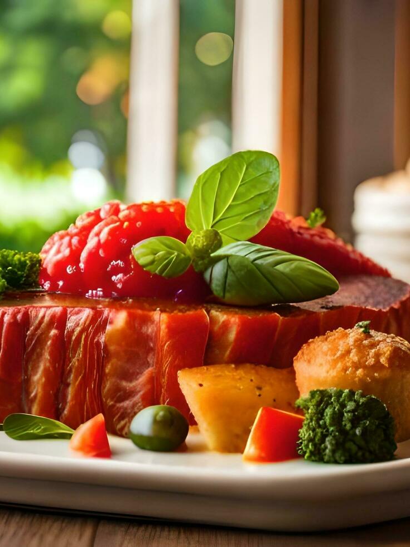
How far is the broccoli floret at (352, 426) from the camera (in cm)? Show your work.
Edges: (298, 432), (395, 432)
True size ≈ 3.2 cm
Size in the image = 395 − 298 = 97 px
Focal length ≈ 2190 px
Depth = focal length × true size / size in the image = 2190 × 3.2 / 97 = 72.2 cm
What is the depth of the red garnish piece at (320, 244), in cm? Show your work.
Edges: (266, 224), (390, 276)
True size ≈ 5.4 cm
Size in the image = √((390 − 266)² + (276 − 224)²) = 134 px
Depth = focal length × true size / size in the image = 2190 × 5.4 / 134 = 88.3 cm
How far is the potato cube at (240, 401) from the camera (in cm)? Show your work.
Edges: (182, 392), (298, 392)
True size ≈ 4.0 cm
Size in the image = 298 − 182 = 116 px
Depth = focal length × true size / size in the image = 2190 × 4.0 / 116 = 75.5 cm
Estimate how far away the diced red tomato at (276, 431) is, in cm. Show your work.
Edges: (242, 455), (299, 455)
True size ≈ 1.9 cm
Size in the image = 299 − 242 = 57 px
Depth = focal length × true size / size in the image = 2190 × 1.9 / 57 = 73.0 cm
